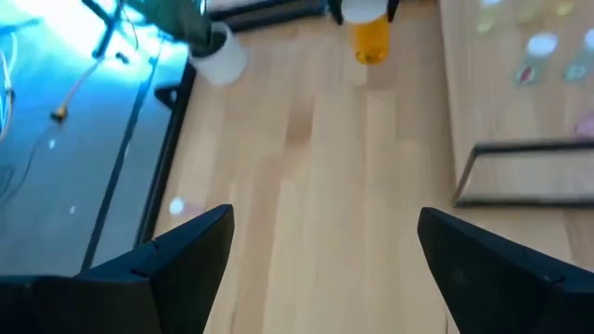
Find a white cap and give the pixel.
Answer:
(364, 10)

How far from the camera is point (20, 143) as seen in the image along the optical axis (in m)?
2.367

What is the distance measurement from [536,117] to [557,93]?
0.041m

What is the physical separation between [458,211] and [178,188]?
18.71 inches

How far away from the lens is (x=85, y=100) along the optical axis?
230.3 cm

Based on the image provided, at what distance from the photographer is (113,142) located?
6.559ft

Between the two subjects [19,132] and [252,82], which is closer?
[252,82]

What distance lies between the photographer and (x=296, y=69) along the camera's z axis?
0.589 metres

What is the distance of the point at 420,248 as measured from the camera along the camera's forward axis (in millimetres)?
397

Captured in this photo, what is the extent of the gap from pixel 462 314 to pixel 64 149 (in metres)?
2.713

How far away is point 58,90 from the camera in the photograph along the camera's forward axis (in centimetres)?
248.0

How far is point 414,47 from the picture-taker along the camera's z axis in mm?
519

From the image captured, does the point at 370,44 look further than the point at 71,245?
No

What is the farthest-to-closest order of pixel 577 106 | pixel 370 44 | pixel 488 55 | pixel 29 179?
pixel 29 179
pixel 488 55
pixel 577 106
pixel 370 44

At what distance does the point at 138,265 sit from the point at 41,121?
3134 mm

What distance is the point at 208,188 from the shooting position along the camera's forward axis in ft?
1.800

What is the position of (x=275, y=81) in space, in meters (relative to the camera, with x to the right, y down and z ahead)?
(-0.049, -0.177, 0.596)

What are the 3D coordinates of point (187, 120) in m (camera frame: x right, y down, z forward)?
(-0.237, -0.106, 0.635)
